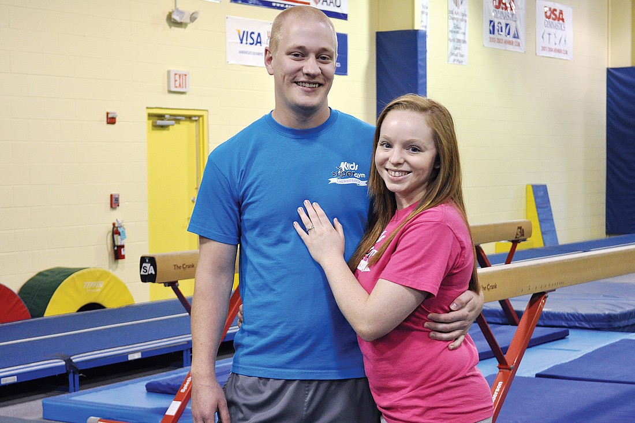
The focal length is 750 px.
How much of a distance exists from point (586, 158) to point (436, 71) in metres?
5.03

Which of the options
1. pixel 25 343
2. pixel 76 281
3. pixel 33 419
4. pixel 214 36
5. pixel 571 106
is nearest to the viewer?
pixel 33 419

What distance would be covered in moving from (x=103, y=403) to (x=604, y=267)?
9.68ft

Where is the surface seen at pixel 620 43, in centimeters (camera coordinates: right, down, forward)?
(613, -341, 1512)

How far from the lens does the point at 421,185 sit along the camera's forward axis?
1.90 meters

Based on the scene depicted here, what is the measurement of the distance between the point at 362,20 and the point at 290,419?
9.07 meters

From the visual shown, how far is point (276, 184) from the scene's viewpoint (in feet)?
6.43

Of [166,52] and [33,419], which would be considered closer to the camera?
[33,419]

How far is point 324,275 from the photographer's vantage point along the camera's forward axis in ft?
6.37

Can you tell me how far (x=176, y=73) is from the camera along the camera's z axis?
8211 millimetres

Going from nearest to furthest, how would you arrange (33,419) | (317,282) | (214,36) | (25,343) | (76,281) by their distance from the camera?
(317,282), (33,419), (25,343), (76,281), (214,36)

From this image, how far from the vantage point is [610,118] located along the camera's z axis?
46.9 ft

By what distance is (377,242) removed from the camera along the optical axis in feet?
6.21

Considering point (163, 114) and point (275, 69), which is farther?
point (163, 114)

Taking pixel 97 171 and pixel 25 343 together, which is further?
pixel 97 171

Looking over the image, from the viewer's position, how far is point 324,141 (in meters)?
2.01

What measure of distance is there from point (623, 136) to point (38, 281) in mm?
11324

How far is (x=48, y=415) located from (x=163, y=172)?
4.17 metres

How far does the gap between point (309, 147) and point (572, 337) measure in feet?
14.8

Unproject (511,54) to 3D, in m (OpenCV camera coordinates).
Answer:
(3.31, -2.68, 12.75)

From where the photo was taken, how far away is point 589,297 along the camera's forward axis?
6832 millimetres

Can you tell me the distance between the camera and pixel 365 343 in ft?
6.25

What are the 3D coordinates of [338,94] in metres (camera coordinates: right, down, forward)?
(0.28, -1.57, 10.02)
